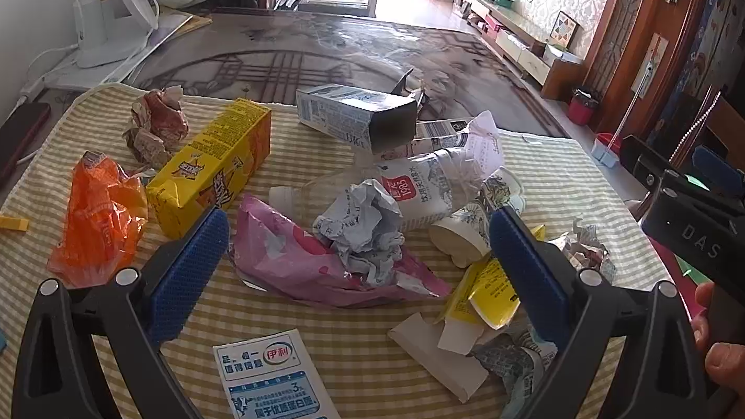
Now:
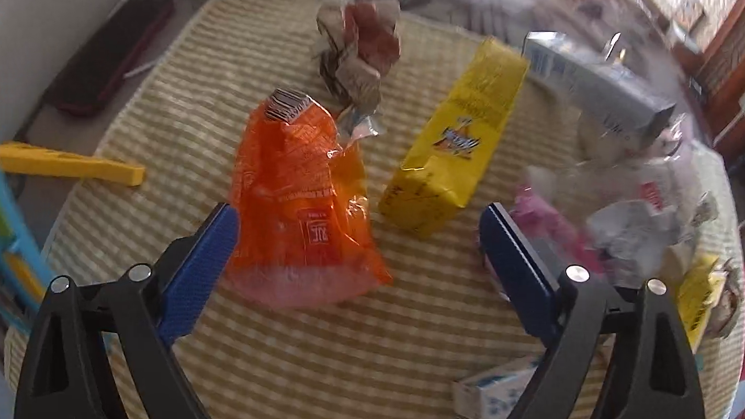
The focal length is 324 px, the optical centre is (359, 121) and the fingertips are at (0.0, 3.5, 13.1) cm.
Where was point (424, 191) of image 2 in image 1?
[158, 200]
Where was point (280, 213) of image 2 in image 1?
[90, 226]
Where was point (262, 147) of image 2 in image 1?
[80, 187]
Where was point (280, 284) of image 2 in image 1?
[93, 276]
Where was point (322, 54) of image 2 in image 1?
[128, 132]
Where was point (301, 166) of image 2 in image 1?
[96, 194]
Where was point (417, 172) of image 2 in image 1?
[155, 189]
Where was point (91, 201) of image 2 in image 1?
out of view
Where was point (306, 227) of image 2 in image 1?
[103, 234]
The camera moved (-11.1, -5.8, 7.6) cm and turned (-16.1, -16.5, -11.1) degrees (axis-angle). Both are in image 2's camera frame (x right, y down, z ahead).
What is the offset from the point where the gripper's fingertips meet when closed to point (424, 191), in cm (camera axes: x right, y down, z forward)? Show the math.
Same point in image 1: (158, 200)
Lens distortion: too large to triangulate
Depth by eye ≈ 15.1 cm
Right of the camera ≈ 3.1 cm
Down from the camera ≈ 3.4 cm
From the fingertips = (right, down, depth) − fingertips = (3.1, 3.4, 15.1) − (0.0, 3.5, 13.1) = (3.1, -0.1, 2.0) cm
Between the fingers? no
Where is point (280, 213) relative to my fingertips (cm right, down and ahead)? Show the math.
Same point in image 1: (90, 226)
Lens distortion: too large to triangulate
Depth by eye ≈ 14.1 cm
Right of the camera ≈ -3.6 cm
Down from the camera ≈ 4.2 cm
From the fingertips = (right, down, depth) − fingertips = (-3.6, 4.2, 14.1) − (0.0, 3.5, 13.1) = (-3.6, 0.7, 1.0) cm
Between the fingers? maybe
